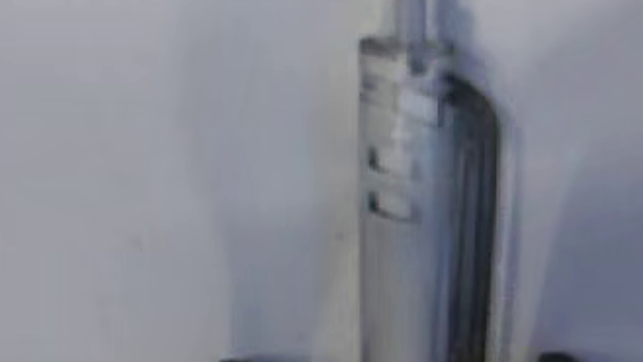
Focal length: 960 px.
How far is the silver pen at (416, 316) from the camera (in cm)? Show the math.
Real size: about 1.5 cm
Edges: (360, 316), (487, 316)
Size in pixels = 487 - 360 = 127 px
Depth = focal length * real size / size in pixels = 960 * 1.5 / 127 = 11.3 cm
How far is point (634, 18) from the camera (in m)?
0.108
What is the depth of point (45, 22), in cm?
11.3
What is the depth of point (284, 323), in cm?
12.0
